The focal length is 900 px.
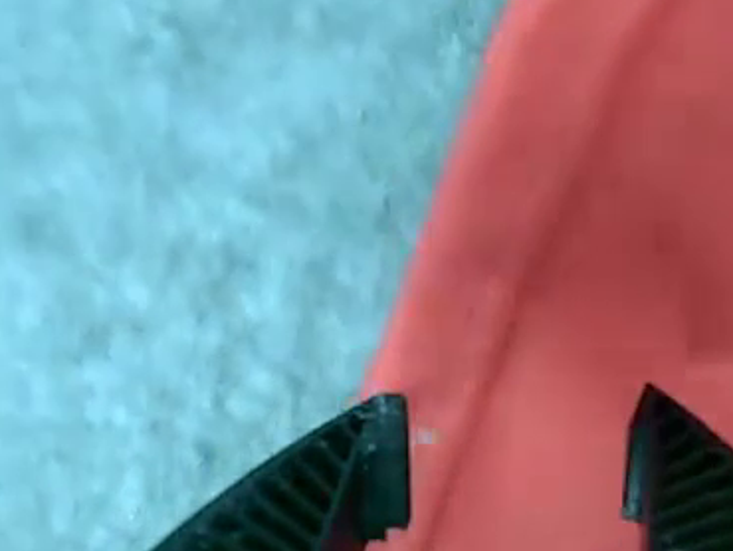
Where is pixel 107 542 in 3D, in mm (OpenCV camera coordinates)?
(-46, 48, 168)

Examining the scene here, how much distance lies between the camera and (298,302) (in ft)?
0.46

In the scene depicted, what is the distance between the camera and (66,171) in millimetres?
132

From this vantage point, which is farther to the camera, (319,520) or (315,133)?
(315,133)

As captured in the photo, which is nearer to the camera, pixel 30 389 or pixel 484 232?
pixel 484 232

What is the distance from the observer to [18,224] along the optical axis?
137mm

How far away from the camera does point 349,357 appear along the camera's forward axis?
0.15 metres

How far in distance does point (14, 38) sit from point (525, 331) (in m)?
0.08

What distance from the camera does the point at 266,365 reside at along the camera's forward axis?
0.483ft

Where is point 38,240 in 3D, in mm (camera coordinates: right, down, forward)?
(-48, -5, 138)

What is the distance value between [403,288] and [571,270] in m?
0.03

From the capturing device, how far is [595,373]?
13.6cm

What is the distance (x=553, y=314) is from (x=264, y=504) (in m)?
0.05

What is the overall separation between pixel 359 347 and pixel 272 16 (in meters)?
0.05

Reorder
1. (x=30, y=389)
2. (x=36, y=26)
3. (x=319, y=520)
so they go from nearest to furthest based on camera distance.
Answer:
(x=319, y=520) → (x=36, y=26) → (x=30, y=389)

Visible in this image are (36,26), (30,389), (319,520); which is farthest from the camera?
(30,389)

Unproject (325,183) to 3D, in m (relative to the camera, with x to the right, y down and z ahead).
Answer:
(-0.006, -0.013, 0.131)

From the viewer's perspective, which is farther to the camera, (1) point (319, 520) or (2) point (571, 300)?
(2) point (571, 300)

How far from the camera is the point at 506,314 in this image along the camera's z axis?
13.2 centimetres

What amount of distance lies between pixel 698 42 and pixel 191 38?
6.6 cm

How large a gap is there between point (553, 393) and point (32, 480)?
0.09 meters

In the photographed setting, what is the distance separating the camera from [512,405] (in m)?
0.14

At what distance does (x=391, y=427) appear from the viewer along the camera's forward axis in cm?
11.6
